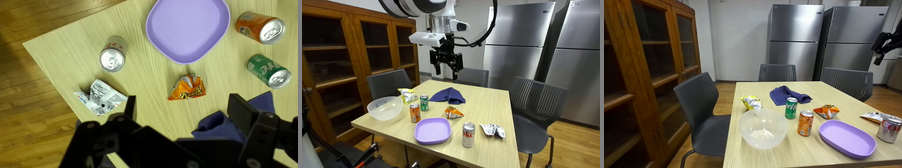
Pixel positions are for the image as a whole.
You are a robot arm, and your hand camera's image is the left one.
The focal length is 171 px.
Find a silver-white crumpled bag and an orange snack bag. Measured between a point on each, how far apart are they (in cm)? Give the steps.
Silver-white crumpled bag: pixel (102, 98), depth: about 50.0 cm
Orange snack bag: pixel (188, 87), depth: about 45.2 cm
Gap in the image plane: about 24.3 cm
Depth gap = 50.0 - 45.2 = 4.8 cm
Distance = sqrt(gap in the image plane^2 + depth gap^2) = sqrt(24.3^2 + 4.8^2) = 24.8 cm
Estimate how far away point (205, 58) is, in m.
0.482
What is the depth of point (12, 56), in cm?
121.0
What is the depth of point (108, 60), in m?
0.362
